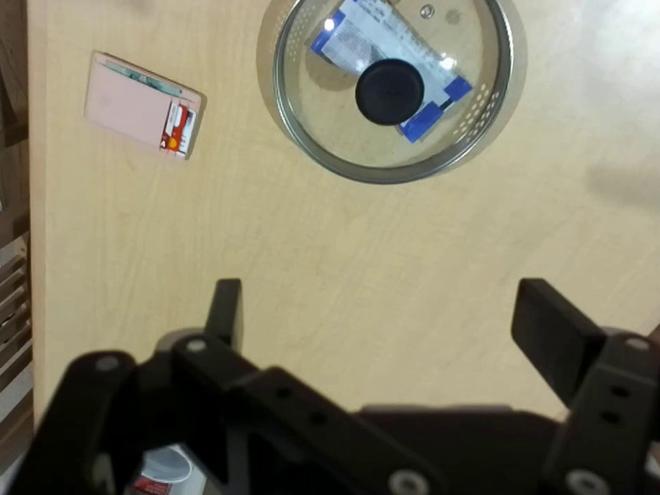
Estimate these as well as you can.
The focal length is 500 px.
Please state which is smaller in reality, the round black knob or the pink wallet.

the round black knob

From the camera's view, to reach the pink wallet, which way must the round black knob travel horizontally?

left

